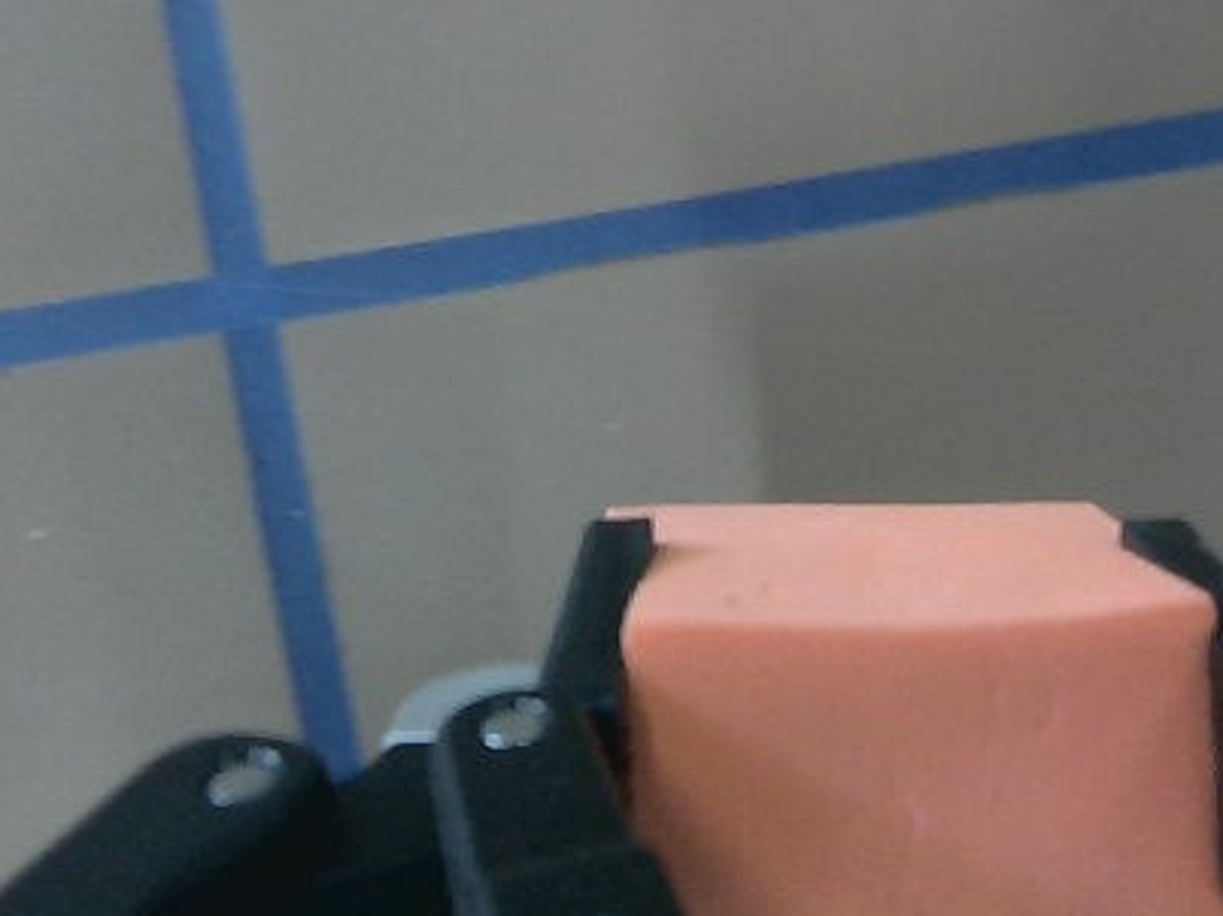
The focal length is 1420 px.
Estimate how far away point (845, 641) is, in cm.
12.7
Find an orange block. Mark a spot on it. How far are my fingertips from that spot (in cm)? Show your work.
Where the fingertips would meet: pixel (894, 599), depth ≈ 15.9 cm
Orange block: pixel (921, 729), depth ≈ 12.5 cm
Forward = object depth - fingertip depth = 12.5 - 15.9 = -3.4 cm
Right of the fingertips ≈ 0.0 cm
Down from the fingertips ≈ 0.3 cm
Distance = √(forward² + right² + down²) = √((-3.4)² + 0.0² + 0.3²) = 3.4 cm
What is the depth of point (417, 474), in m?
0.252
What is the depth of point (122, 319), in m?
0.251
